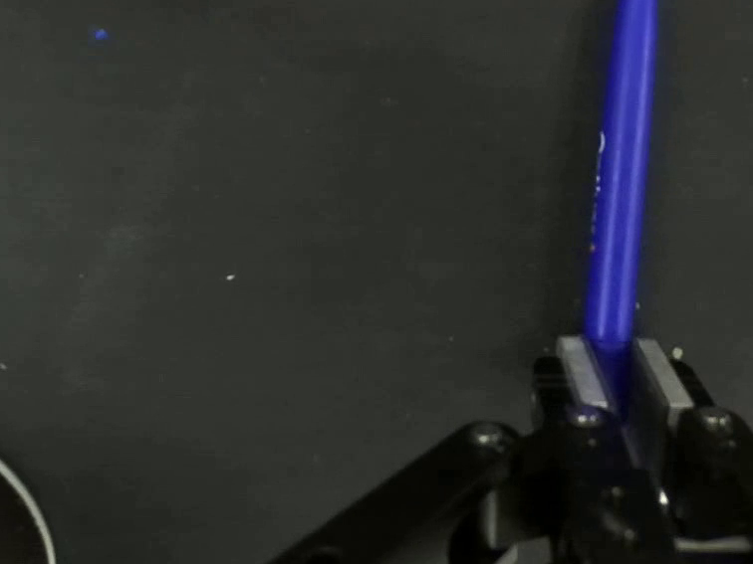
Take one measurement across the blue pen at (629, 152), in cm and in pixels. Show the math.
Physical size ~ 1.1 cm
Opposite edges: (599, 150), (649, 154)
Size in pixels = sqrt((649 - 599)**2 + (154 - 150)**2) = 50 px
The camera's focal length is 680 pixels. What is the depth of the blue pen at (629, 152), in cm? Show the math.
Distance from the camera = focal length * physical size / size in pixels = 680 * 1.1 / 50 = 15.0 cm
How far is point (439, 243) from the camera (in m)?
0.16
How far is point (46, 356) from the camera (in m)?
0.17
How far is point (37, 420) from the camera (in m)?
0.17
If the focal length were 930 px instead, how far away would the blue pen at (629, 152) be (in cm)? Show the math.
Distance from the camera = focal length * physical size / size in pixels = 930 * 1.1 / 50 = 20.5 cm
